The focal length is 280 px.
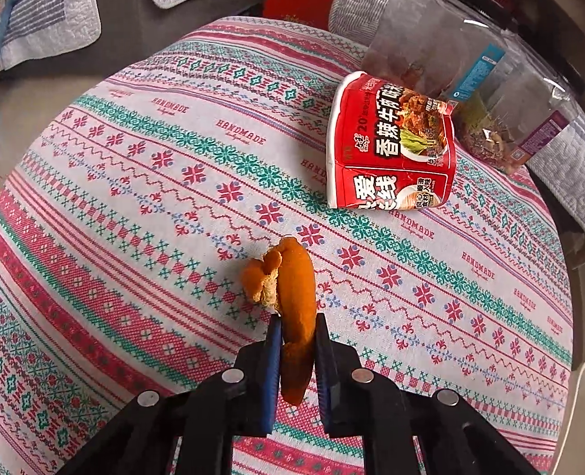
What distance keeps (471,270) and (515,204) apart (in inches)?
4.81

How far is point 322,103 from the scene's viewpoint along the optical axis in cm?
22.1

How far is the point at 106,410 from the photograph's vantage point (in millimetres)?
102

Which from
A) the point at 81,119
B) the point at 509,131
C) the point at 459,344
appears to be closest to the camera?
the point at 459,344

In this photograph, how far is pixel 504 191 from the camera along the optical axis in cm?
22.9

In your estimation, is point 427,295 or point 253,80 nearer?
point 427,295

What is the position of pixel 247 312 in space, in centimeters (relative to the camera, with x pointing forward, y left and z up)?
(14.3, 2.4, -4.0)

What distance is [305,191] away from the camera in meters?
0.18

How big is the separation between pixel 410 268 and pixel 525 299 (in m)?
0.14

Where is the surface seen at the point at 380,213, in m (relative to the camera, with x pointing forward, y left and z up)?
(0.186, -0.061, 0.018)

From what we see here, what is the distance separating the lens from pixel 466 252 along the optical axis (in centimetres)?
18.8

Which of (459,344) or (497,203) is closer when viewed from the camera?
(459,344)

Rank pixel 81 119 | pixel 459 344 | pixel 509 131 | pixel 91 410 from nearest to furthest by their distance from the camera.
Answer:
pixel 91 410, pixel 459 344, pixel 81 119, pixel 509 131

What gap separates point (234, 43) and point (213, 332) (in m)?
0.28

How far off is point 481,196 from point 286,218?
18.8 centimetres

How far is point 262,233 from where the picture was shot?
163 mm

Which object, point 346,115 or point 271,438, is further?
point 346,115

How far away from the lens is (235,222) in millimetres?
162

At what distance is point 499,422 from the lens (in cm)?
13.3

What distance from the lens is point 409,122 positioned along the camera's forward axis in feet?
0.53

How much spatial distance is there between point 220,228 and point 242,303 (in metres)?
0.05

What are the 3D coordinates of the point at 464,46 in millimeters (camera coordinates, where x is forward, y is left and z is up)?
(156, -142, 165)

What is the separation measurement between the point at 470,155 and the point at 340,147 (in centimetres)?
18.0
